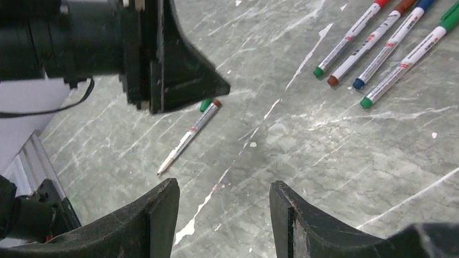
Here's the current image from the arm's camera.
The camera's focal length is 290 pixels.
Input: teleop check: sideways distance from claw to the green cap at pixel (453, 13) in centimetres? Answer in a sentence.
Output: Compared with the fingertips, the green cap at pixel (453, 13) sits off to the side by 20.9 centimetres to the right.
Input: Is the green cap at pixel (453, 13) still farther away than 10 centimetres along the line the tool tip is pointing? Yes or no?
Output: yes
